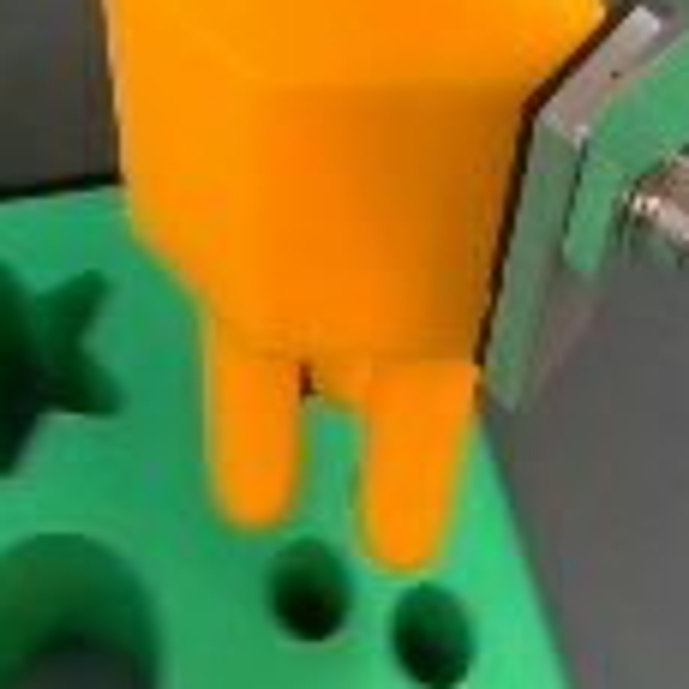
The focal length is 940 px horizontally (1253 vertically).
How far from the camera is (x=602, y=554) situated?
1.014ft

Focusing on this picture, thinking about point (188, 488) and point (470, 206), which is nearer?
point (470, 206)

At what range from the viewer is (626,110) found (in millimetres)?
105

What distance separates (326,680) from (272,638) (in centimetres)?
1.5

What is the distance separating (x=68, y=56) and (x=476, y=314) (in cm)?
24.7

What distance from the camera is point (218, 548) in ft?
0.773

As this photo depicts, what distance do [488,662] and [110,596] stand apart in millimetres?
99

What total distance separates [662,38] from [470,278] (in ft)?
0.121

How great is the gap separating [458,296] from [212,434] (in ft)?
0.210

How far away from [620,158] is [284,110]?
1.53 inches

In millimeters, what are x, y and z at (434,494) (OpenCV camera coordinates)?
(17, 21, 175)

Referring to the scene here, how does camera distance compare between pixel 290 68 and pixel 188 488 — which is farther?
pixel 188 488

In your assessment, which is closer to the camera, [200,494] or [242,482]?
[242,482]

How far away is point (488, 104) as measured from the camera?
0.376 feet

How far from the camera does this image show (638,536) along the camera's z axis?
12.38 inches

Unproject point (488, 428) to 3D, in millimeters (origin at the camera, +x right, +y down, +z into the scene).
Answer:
(49, 22, 326)

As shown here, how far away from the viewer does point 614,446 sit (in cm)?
33.0

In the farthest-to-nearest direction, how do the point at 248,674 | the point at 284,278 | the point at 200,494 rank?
the point at 200,494 → the point at 248,674 → the point at 284,278

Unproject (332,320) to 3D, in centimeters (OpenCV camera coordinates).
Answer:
(-0.2, -0.3, 13.5)

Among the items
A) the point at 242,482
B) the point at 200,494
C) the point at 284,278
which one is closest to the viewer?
the point at 284,278

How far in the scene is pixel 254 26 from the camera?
0.115 m

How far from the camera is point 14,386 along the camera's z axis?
0.288 meters

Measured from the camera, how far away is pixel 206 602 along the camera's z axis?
0.228 metres
